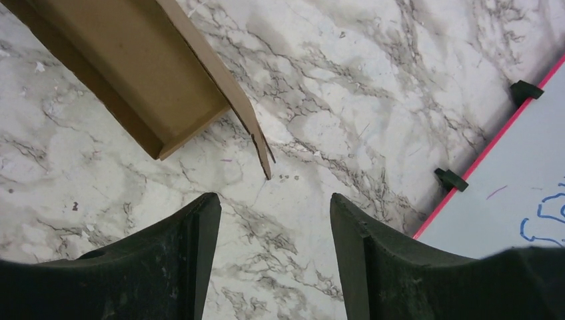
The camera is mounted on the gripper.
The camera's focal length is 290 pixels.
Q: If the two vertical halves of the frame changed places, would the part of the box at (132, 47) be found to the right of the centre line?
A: yes
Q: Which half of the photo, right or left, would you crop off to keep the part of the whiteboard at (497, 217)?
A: left
